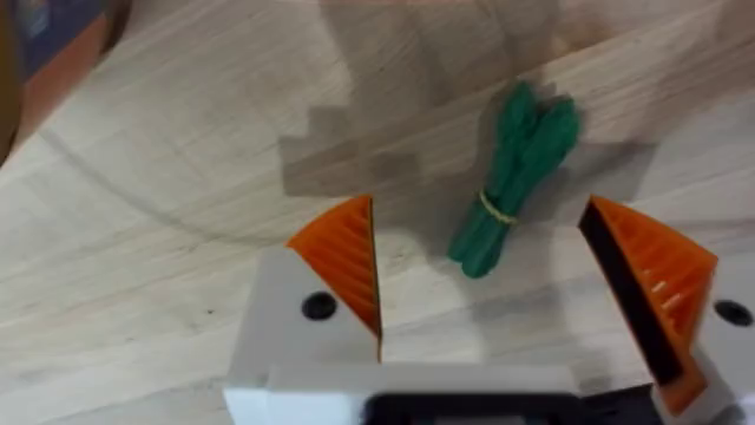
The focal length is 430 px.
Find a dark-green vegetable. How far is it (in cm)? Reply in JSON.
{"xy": [514, 177], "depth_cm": 21.2}
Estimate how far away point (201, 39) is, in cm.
19.2
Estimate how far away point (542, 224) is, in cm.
24.0
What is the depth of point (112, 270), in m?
0.27
